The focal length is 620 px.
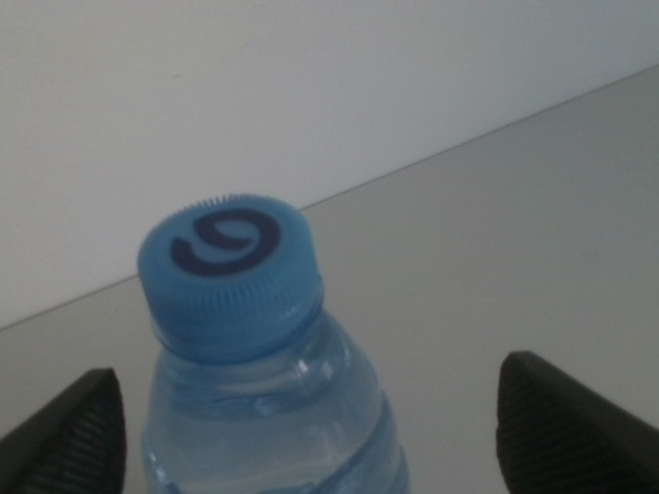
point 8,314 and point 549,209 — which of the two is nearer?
point 8,314

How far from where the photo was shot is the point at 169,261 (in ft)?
1.202

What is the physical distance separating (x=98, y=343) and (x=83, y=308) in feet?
0.109

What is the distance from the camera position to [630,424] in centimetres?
9.0

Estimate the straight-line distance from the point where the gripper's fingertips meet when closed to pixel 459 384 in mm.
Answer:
182

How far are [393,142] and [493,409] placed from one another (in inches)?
7.98

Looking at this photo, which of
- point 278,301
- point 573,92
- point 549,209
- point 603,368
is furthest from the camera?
point 573,92

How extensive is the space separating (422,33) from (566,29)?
0.412 ft

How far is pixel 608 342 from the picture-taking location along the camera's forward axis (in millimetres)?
300

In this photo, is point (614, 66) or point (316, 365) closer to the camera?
point (316, 365)

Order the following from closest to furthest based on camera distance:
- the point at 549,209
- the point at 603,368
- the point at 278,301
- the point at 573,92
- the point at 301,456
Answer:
the point at 301,456 → the point at 603,368 → the point at 278,301 → the point at 549,209 → the point at 573,92

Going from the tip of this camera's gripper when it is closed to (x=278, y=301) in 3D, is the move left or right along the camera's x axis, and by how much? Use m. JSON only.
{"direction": "left", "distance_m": 0.026}

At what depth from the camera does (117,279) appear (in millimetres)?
373

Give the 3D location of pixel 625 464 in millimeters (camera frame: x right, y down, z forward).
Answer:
(37, 27, 80)

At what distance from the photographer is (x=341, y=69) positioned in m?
0.366

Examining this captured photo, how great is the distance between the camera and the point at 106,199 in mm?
337

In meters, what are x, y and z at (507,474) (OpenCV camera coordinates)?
(0.033, 0.042, 0.117)

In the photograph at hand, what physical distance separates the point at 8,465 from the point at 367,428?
8.18 inches

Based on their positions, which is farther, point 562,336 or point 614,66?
point 614,66

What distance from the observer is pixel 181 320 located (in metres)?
0.335

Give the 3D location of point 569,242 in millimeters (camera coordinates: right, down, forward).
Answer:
(136, -3, 361)

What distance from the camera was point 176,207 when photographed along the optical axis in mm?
365

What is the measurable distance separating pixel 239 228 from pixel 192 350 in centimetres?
9.5

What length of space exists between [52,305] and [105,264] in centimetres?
3.8

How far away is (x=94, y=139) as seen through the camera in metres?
0.314

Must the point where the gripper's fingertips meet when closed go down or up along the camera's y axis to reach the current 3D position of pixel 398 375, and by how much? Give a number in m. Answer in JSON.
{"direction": "down", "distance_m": 0.031}

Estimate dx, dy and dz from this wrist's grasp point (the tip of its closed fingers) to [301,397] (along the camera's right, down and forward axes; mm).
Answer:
(-11, 41, 171)
